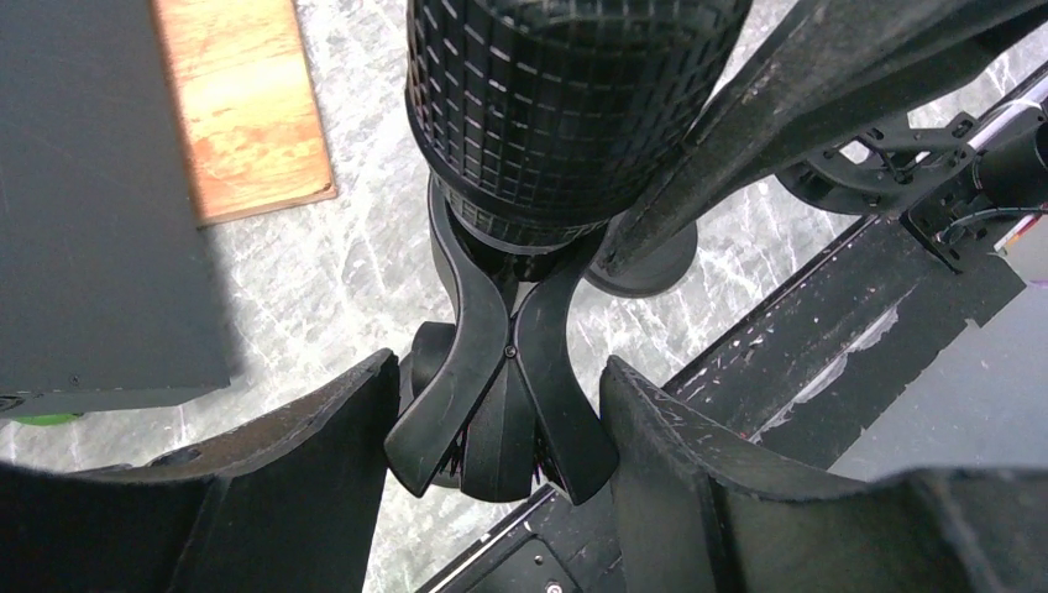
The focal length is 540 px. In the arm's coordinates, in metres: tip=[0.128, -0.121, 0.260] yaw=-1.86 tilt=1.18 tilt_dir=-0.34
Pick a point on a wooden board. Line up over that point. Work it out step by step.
Wooden board: at (260, 166)
Spot straight below the gripper: (500, 362)
Gap right in the picture ≈ -0.172 m
Gap up in the picture ≈ 0.187 m
Picture right, in the arm's axes = (cos(yaw), sin(yaw)) = (cos(-1.86), sin(-1.86)) = (-0.285, -0.958)
Picture up, in the arm's axes = (-sin(yaw), cos(yaw)) = (0.958, -0.285)
Move = gap right × picture right + gap up × picture up = -0.172 × (-0.285, -0.958) + 0.187 × (0.958, -0.285) = (0.228, 0.111) m
New position = tip + move = (0.128, -0.121) + (0.228, 0.111) = (0.356, -0.010) m
Distance to move = √(0.228² + 0.111²) = 0.254 m
Already lined up (within 0.02 m)? 0.254 ≥ 0.02, so no
